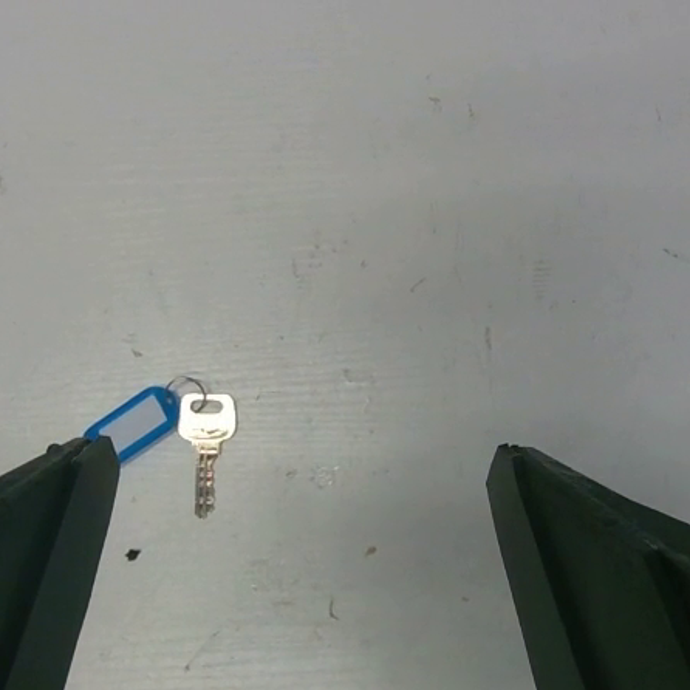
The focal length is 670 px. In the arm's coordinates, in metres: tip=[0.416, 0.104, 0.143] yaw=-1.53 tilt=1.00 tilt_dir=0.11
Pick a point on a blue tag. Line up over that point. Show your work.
Blue tag: pixel (138, 424)
Where the gripper would land: (339, 452)
Error right in the picture ≈ -0.088 m
Error up in the picture ≈ 0.013 m
Picture right, in the arm's axes = (cos(yaw), sin(yaw)) = (cos(-1.53), sin(-1.53)) = (0.041, -0.999)
Picture up, in the arm's axes = (-sin(yaw), cos(yaw)) = (0.999, 0.041)
Move = error right * picture right + error up * picture up = -0.088 * (0.041, -0.999) + 0.013 * (0.999, 0.041) = (0.009, 0.088) m
Goal = tip + move = (0.416, 0.104) + (0.009, 0.088) = (0.425, 0.192) m
Length of the move = sqrt(0.009^2 + 0.088^2) = 0.088 m
Lined up before moving (within 0.02 m)? 0.088 >= 0.02, so no
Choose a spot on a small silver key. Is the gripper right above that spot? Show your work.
Small silver key: pixel (206, 418)
Where the gripper would land: (339, 452)
Error right in the picture ≈ -0.058 m
Error up in the picture ≈ 0.015 m
Picture right, in the arm's axes = (cos(yaw), sin(yaw)) = (cos(-1.53), sin(-1.53)) = (0.041, -0.999)
Picture up, in the arm's axes = (-sin(yaw), cos(yaw)) = (0.999, 0.041)
Move = error right * picture right + error up * picture up = -0.058 * (0.041, -0.999) + 0.015 * (0.999, 0.041) = (0.013, 0.059) m
Goal = tip + move = (0.416, 0.104) + (0.013, 0.059) = (0.429, 0.163) m
Length of the move = sqrt(0.013^2 + 0.059^2) = 0.060 m
Lined up (within 0.02 m)? 0.060 >= 0.02, so no
